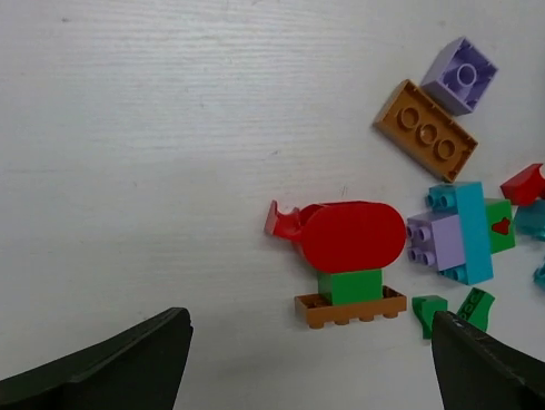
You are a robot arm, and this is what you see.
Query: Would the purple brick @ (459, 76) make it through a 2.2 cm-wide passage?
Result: No.
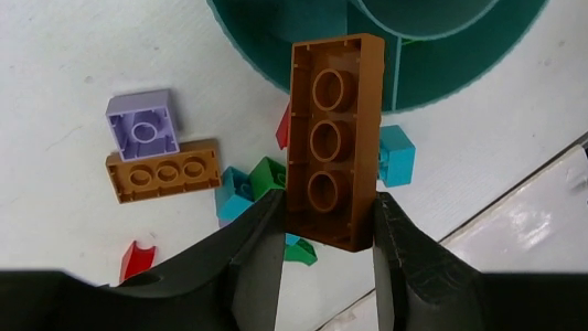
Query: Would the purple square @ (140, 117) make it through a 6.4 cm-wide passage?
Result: Yes.
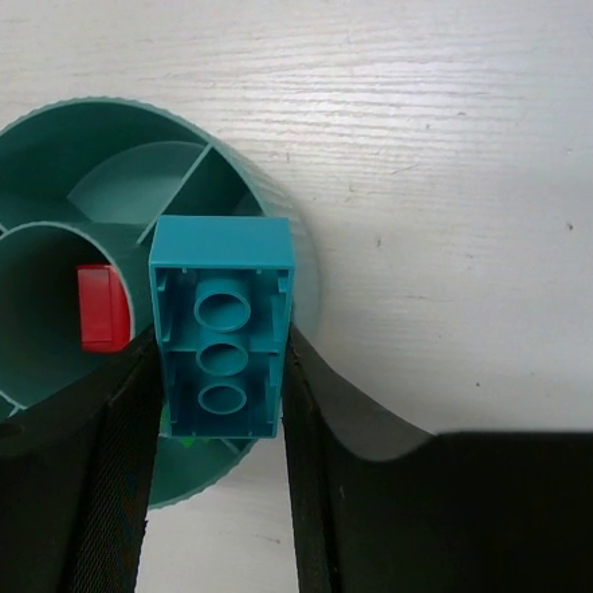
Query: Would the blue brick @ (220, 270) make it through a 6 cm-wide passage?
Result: Yes.
